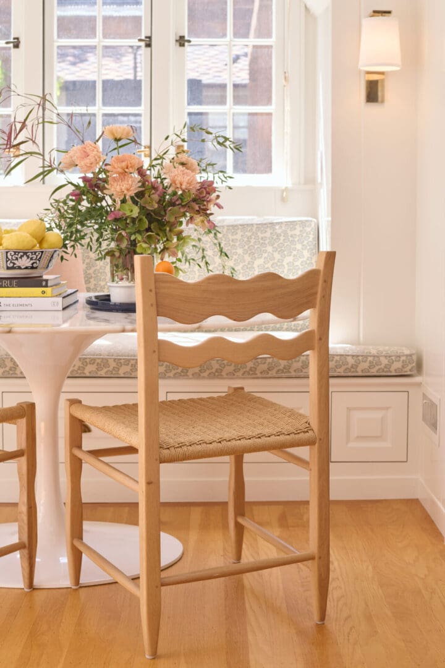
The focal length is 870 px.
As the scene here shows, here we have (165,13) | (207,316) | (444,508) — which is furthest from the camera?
(165,13)

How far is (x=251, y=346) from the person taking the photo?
2025mm

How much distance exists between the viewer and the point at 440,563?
2.65 metres

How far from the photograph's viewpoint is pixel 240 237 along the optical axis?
3873 millimetres

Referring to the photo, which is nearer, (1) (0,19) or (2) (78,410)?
(2) (78,410)

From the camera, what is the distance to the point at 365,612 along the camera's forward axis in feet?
7.48

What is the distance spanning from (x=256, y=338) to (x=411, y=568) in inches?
39.8

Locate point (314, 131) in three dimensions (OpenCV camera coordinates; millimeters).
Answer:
(440, -970, 4168)

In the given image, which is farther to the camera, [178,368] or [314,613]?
[178,368]

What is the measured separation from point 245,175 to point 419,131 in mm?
1054

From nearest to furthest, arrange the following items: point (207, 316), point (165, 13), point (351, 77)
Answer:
point (207, 316)
point (351, 77)
point (165, 13)

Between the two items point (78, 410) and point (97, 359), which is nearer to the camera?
point (78, 410)

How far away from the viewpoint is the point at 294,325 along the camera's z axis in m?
3.76

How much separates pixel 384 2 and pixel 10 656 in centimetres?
274

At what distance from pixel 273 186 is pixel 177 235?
5.96ft

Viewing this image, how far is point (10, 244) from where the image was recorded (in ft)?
7.59

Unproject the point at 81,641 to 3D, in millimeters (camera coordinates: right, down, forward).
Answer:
(-339, 740, 2098)

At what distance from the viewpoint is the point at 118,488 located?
3.25m

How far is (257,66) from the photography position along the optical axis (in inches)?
165

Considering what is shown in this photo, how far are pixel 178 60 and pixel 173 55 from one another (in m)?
0.03

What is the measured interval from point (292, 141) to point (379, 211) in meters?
0.88

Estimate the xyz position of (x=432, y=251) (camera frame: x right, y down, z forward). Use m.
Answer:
(0.77, -0.30, 3.18)

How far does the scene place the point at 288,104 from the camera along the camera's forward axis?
13.7 ft
